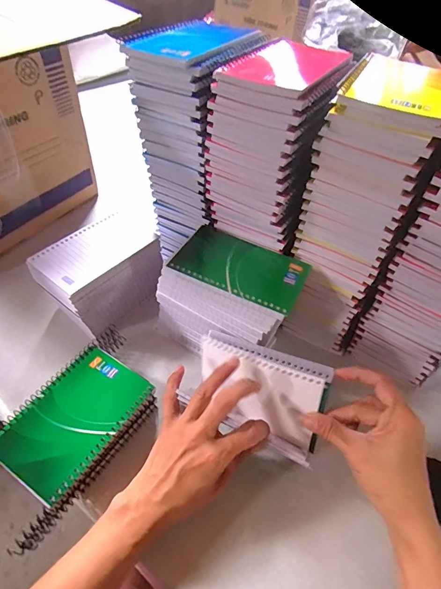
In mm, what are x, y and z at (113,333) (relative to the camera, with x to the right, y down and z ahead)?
(-130, 47, 444)

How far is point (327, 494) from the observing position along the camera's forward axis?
0.36m

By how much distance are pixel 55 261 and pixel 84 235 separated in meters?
0.05

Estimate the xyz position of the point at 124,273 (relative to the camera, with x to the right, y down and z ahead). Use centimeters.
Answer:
(-11.2, -2.4, 42.9)

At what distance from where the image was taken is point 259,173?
1.129 ft

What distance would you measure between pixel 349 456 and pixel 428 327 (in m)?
0.17

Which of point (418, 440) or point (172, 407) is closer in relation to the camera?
point (418, 440)

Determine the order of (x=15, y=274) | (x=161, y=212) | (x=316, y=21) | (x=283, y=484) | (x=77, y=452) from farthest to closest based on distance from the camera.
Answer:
1. (x=316, y=21)
2. (x=15, y=274)
3. (x=161, y=212)
4. (x=283, y=484)
5. (x=77, y=452)

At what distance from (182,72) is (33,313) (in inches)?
13.64

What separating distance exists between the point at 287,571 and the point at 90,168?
600 mm

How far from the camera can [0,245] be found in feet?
1.75

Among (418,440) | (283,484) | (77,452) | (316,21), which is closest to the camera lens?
(418,440)

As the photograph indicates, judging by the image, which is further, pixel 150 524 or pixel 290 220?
pixel 290 220

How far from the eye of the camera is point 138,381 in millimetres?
379

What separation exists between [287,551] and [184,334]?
240 millimetres

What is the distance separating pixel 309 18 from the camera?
0.76m

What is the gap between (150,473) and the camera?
0.32 m

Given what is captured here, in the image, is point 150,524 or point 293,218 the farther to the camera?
point 293,218

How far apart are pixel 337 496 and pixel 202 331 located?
216 millimetres

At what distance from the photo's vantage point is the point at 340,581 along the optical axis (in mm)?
314

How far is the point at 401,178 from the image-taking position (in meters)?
0.29

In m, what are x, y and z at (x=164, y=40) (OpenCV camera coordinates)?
(-0.055, -0.249, 0.361)

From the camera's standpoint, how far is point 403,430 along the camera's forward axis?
11.71 inches
